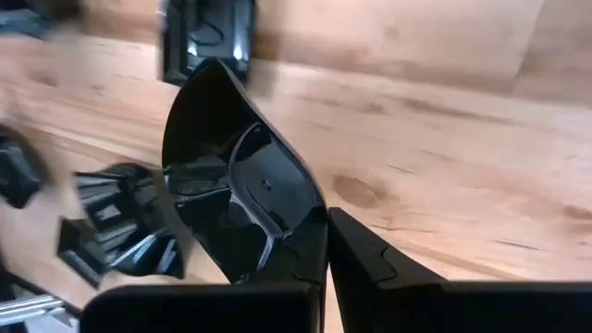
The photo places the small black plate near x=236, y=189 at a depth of 11 cm.
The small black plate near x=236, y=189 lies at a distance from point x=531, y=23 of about 14 cm.
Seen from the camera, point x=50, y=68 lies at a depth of 24 cm.
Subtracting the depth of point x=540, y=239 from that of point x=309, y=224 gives -6 cm.
